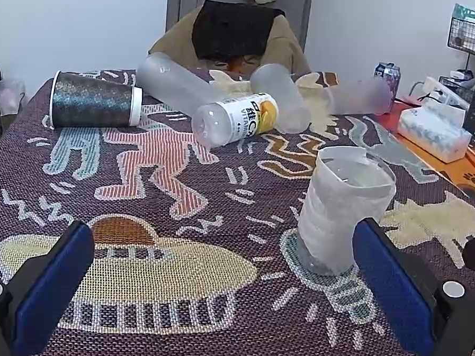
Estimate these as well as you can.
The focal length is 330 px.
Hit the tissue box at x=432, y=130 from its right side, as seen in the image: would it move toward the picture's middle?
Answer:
yes
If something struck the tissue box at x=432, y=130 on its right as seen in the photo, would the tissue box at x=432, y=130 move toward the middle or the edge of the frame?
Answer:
the middle
